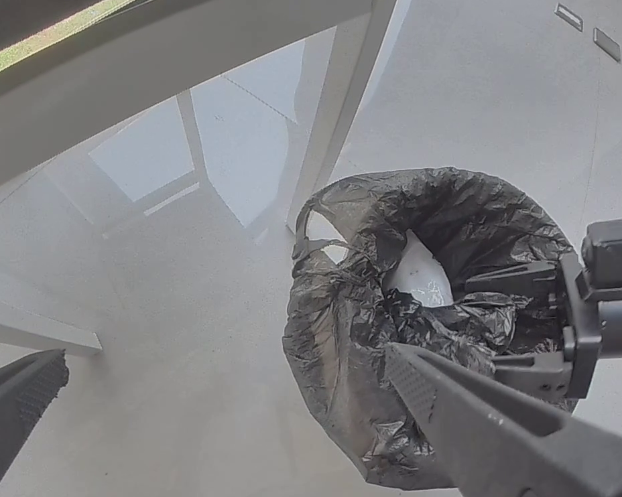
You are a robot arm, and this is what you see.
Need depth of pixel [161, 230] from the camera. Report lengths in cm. 47.0 cm
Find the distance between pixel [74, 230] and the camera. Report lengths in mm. 438 mm
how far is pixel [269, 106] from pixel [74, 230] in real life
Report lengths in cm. 39.5 cm
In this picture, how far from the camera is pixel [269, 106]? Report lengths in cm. 58.5 cm
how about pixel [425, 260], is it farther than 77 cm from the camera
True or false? false
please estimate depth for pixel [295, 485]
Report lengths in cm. 40.7 cm
